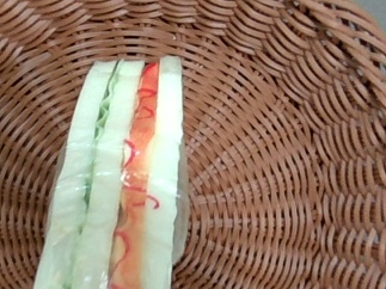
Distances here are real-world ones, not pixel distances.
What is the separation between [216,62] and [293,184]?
3.14 inches

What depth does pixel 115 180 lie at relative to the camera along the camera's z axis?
0.185m

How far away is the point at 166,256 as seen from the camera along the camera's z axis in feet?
0.562

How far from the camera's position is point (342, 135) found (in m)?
0.254

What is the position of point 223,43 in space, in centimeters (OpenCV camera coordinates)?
(1.5, -5.3, 26.2)

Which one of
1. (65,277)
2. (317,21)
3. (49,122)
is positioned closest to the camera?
(65,277)

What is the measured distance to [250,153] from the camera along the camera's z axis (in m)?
0.262

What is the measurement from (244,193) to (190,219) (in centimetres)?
3.3

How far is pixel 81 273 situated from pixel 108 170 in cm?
4.8

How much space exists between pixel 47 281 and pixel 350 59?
0.541 ft

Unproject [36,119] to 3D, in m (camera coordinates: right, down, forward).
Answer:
(-0.087, -0.014, 0.252)

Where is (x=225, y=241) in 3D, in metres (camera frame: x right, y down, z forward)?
(0.018, 0.056, 0.266)

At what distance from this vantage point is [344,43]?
0.222 meters

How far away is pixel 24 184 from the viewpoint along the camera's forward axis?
0.252m

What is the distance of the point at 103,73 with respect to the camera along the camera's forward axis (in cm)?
23.0

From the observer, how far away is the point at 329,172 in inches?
10.57

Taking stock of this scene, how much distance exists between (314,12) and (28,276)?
0.203 meters

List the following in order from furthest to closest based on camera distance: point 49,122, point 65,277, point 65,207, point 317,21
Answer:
point 49,122, point 317,21, point 65,207, point 65,277

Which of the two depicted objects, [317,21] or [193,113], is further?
[193,113]

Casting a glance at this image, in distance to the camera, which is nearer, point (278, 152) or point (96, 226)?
point (96, 226)

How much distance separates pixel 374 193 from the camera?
0.246 m
